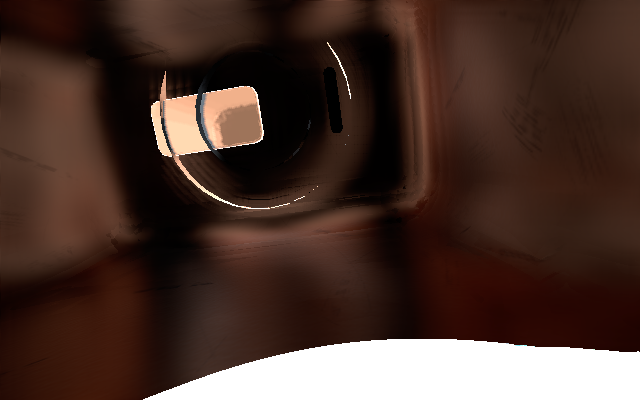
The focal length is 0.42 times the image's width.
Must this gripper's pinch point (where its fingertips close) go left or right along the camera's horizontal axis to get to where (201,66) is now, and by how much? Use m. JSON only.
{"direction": "left", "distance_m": 0.021}

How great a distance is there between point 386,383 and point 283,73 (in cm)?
6.5

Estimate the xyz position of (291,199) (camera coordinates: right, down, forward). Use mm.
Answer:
(-6, 0, 62)

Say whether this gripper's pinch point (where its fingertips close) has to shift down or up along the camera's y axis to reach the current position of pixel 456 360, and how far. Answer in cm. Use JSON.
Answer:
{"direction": "down", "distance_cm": 4.1}

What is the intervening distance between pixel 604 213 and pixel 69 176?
0.244 feet

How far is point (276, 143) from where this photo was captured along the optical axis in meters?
0.061

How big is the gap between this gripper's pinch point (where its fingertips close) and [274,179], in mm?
97

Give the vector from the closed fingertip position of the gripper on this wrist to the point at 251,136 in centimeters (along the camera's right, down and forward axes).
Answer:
(-1.1, -0.4, -9.8)

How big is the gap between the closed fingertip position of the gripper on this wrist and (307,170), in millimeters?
97

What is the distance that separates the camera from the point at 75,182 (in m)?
0.054

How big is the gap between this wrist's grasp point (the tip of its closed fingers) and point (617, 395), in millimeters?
246

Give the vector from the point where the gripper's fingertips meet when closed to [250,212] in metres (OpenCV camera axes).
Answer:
(-0.012, 0.013, -0.096)

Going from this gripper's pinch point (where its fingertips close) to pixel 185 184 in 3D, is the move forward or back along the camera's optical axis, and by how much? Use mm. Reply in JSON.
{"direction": "back", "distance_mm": 94}

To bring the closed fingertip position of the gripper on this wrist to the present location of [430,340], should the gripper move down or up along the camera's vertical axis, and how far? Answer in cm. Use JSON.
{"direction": "down", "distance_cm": 3.9}

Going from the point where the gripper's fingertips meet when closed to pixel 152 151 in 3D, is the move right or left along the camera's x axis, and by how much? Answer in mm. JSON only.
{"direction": "left", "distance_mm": 34}

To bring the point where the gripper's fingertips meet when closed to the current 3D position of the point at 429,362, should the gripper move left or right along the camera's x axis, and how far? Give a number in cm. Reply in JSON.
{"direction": "right", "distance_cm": 2.5}

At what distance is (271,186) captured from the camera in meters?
0.063

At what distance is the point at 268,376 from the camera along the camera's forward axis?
3.8 centimetres

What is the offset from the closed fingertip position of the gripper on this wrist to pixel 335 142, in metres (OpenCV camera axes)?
(0.007, -0.002, -0.098)

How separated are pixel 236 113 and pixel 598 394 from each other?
278 millimetres
